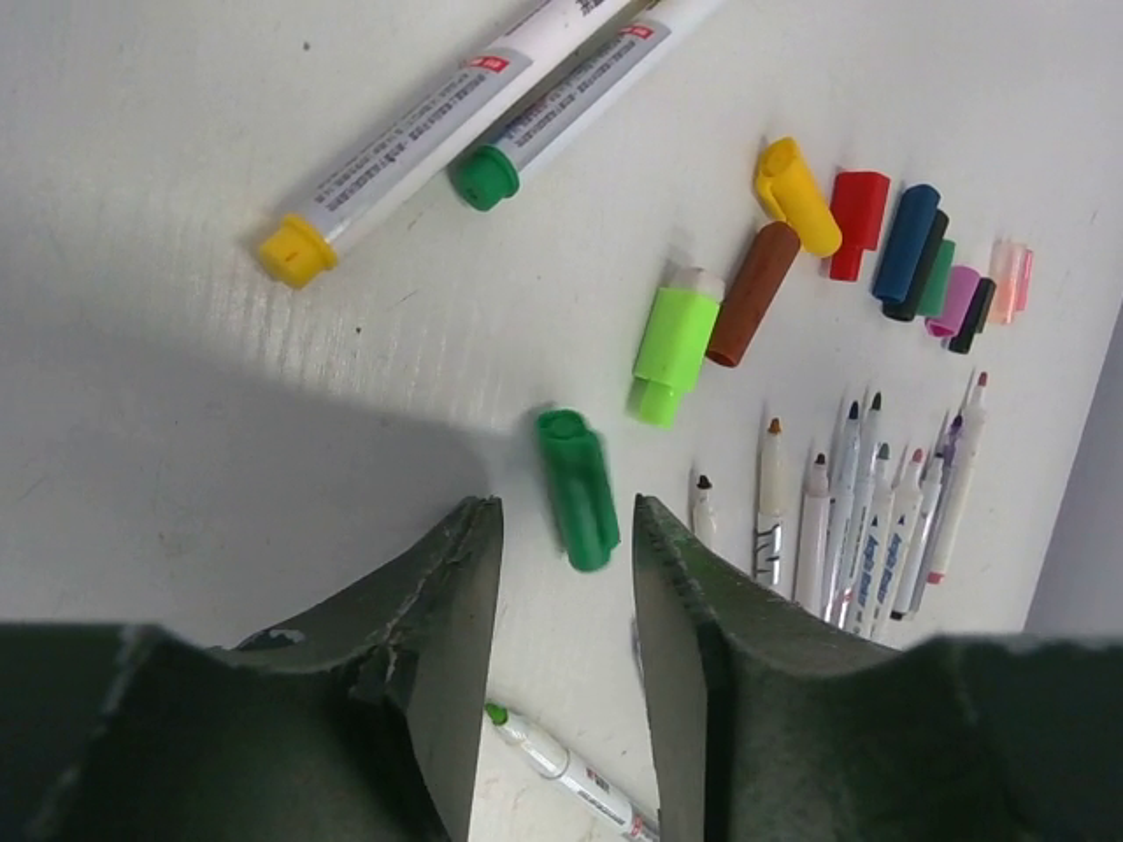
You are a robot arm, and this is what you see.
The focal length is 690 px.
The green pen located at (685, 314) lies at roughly 16.9 cm from the camera.
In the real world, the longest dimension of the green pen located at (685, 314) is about 4.0 cm.
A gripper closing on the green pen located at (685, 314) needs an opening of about 1.5 cm.
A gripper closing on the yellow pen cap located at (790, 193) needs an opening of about 1.5 cm.
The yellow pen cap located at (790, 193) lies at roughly 18.9 cm from the camera.
